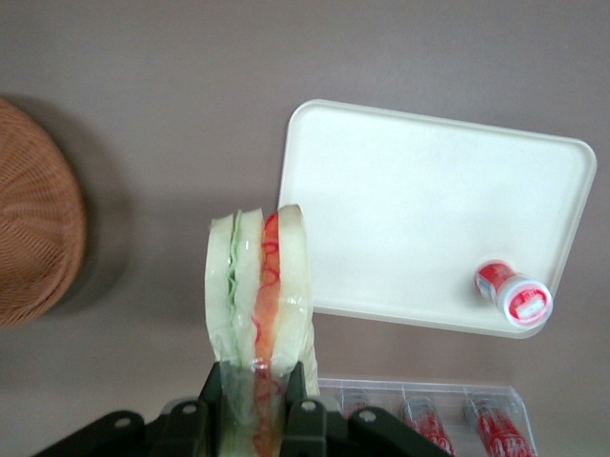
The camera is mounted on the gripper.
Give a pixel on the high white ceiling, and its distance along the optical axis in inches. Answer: High white ceiling not found.
closer one? the sandwich / the point at (128, 407) Answer: The sandwich.
